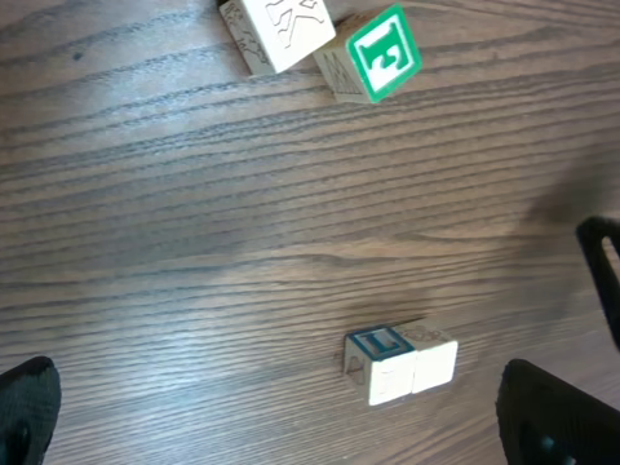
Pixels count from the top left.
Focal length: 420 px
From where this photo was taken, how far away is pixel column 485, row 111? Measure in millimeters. 252 mm
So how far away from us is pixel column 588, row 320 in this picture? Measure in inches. 15.0 in
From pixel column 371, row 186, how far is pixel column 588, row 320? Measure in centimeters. 27.5 cm
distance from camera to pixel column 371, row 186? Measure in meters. 0.231 m
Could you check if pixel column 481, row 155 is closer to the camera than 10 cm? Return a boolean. false
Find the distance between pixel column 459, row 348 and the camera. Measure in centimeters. 31.1 cm
